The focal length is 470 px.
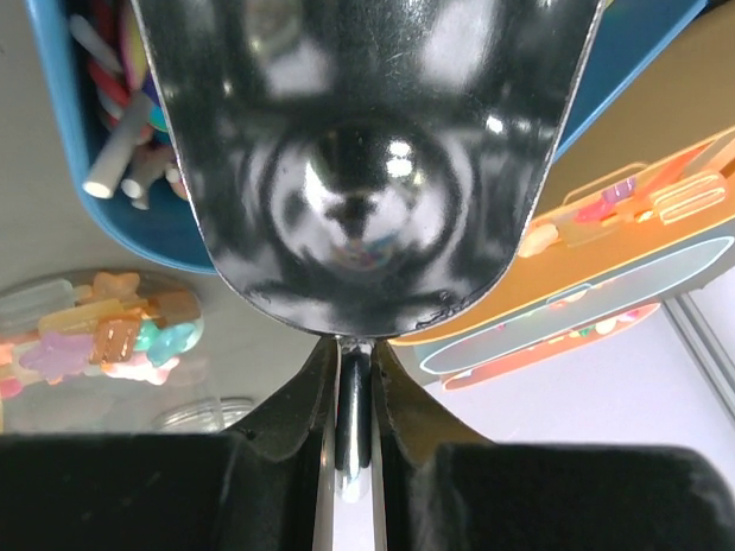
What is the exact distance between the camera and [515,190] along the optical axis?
0.081 metres

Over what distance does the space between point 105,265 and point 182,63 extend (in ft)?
0.408

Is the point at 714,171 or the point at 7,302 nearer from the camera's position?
the point at 7,302

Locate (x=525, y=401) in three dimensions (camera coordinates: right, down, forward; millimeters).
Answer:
(228, 182, 666)

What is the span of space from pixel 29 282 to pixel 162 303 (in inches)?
1.76

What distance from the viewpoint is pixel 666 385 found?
652 mm

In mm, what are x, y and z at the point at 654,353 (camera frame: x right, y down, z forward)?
(418, 113, 669)

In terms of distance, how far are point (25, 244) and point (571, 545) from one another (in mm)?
170

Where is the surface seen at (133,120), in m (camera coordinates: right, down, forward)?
(-0.049, -0.033, 0.098)

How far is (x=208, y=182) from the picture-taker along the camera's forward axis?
3.14 inches

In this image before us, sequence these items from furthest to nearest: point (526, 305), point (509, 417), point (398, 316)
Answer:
1. point (509, 417)
2. point (526, 305)
3. point (398, 316)

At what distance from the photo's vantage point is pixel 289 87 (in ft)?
0.233

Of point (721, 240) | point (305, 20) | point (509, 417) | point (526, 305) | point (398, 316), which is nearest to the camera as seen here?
point (305, 20)

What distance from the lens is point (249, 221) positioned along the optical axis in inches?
3.31

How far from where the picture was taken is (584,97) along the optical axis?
11.4 cm

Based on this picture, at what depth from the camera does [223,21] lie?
6.5 cm

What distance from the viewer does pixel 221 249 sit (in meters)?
0.088

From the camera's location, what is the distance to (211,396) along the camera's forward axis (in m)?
0.350

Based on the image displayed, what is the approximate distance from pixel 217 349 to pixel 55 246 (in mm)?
139

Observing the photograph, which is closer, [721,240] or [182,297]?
[182,297]

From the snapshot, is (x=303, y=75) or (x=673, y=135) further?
(x=673, y=135)

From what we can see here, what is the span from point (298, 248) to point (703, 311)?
758mm
